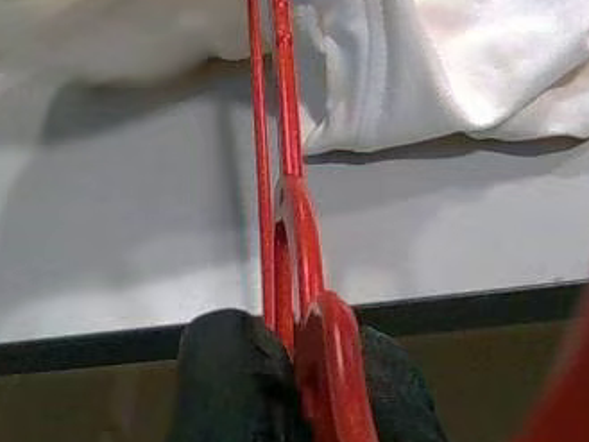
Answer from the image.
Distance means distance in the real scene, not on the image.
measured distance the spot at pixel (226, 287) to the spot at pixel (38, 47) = 12.4 cm
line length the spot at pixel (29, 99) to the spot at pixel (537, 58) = 21.0 cm
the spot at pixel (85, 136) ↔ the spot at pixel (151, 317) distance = 10.5 cm
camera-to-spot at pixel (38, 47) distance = 26.6 cm
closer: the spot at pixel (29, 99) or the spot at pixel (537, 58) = the spot at pixel (537, 58)
